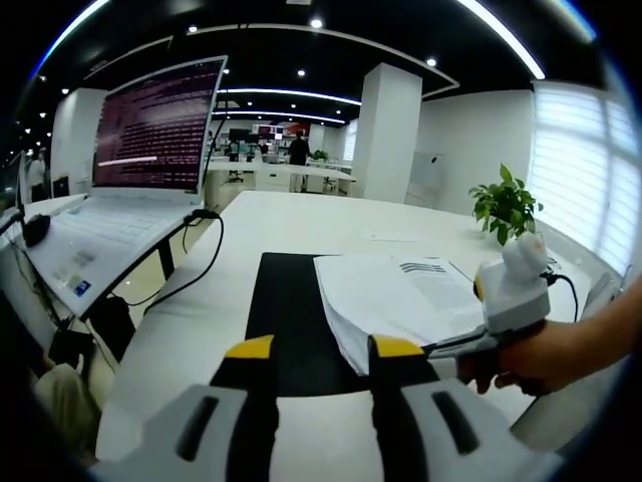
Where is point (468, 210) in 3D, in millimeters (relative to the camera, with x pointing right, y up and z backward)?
(2055, 424, -2449)

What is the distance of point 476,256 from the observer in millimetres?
588

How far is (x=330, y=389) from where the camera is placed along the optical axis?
0.602 feet

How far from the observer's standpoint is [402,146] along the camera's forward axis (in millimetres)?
2702

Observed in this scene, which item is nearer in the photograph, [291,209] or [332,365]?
[332,365]

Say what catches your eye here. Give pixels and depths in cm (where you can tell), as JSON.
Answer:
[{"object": "black cover", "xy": [286, 302], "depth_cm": 30.9}, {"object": "potted plant", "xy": [507, 201]}]

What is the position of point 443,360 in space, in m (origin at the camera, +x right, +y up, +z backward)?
(0.100, -0.100, -0.133)

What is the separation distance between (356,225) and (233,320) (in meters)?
0.533

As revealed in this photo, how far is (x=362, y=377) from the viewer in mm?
200

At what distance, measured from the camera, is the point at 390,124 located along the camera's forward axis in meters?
2.530

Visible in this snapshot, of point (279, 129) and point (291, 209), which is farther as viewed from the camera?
point (279, 129)

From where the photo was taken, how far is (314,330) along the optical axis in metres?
0.263

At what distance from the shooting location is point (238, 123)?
545.6 centimetres

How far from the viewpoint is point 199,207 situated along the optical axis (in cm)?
26.6

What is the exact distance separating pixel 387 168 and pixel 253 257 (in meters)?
2.816

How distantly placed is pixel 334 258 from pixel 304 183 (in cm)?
459.4

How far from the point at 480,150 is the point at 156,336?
3426 millimetres

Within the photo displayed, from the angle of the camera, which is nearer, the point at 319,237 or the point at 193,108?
the point at 193,108
